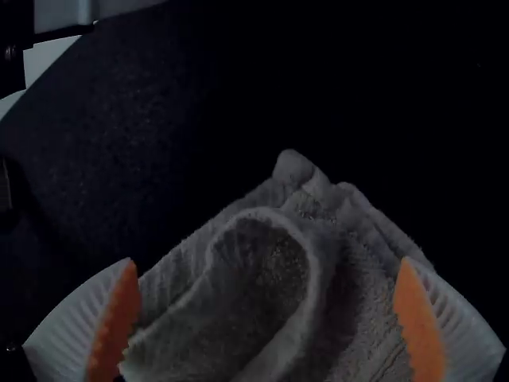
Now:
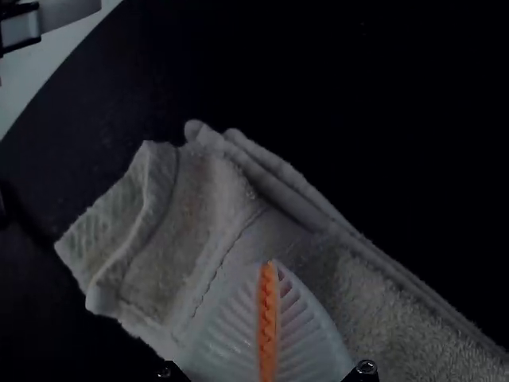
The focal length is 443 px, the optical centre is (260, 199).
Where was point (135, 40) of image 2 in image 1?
[189, 15]
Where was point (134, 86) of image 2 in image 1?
[187, 74]
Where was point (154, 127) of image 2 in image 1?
[213, 135]
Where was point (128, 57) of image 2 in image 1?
[179, 35]
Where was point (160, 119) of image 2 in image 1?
[221, 126]
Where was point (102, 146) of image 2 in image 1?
[140, 143]
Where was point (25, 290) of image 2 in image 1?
[32, 302]
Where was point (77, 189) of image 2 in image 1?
[105, 193]
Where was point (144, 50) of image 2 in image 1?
[200, 30]
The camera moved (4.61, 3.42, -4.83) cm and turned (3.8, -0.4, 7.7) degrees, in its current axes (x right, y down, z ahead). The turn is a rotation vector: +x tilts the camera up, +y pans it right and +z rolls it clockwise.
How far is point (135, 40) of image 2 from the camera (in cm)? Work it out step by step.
In image 1: (189, 15)
Lens distortion: too large to triangulate
Depth: about 37.9 cm
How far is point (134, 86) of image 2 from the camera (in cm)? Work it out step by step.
In image 1: (187, 74)
Lens distortion: too large to triangulate
Depth: about 34.0 cm
